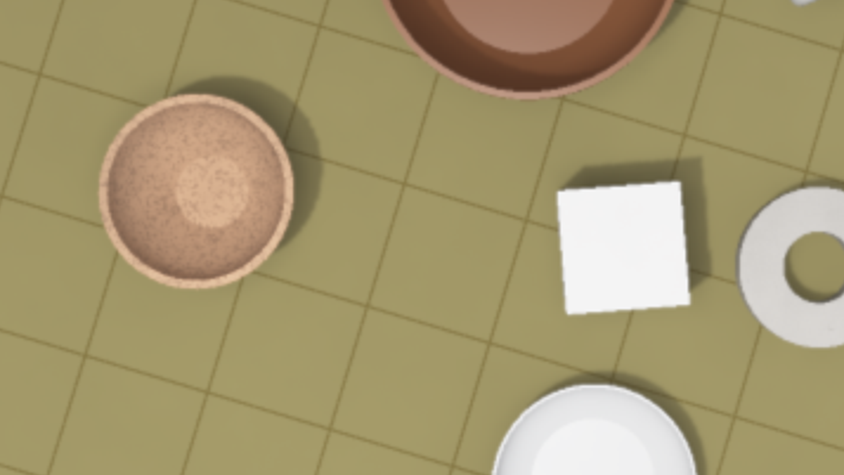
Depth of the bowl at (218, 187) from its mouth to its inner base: 3.9cm
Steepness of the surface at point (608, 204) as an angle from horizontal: 0 degrees
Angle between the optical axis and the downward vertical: 4 degrees
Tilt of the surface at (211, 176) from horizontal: 0 degrees
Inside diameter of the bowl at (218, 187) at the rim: 7.7cm
